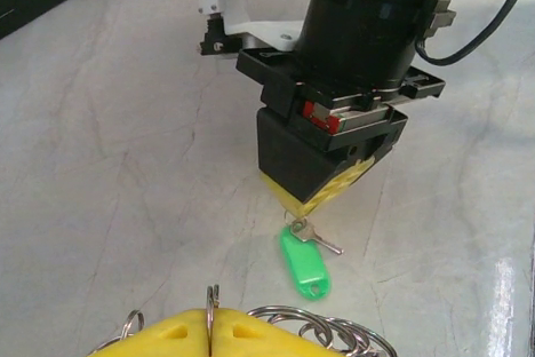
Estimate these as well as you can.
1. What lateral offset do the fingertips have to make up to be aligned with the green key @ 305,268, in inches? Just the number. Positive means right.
2.4
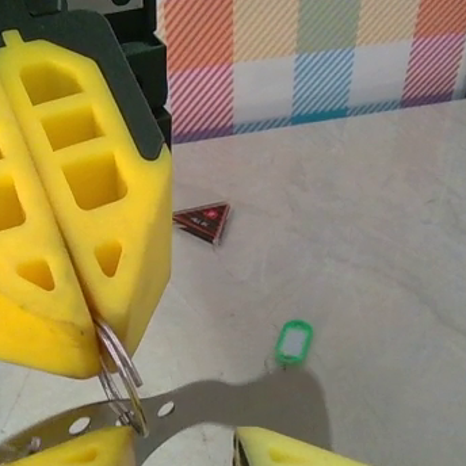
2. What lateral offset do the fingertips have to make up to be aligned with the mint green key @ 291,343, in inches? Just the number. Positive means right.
3.2
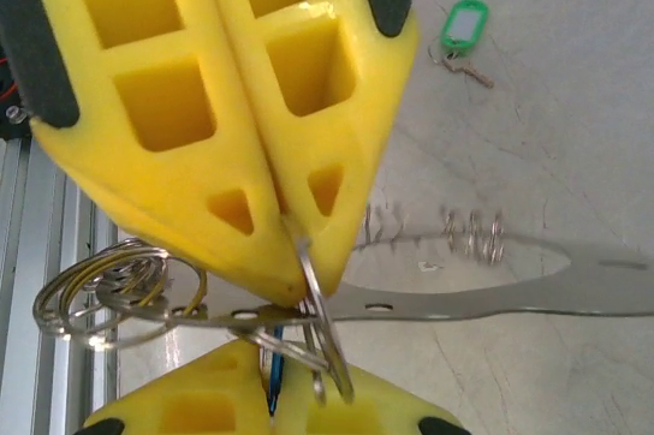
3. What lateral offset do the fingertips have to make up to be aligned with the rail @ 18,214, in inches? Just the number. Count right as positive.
-6.3
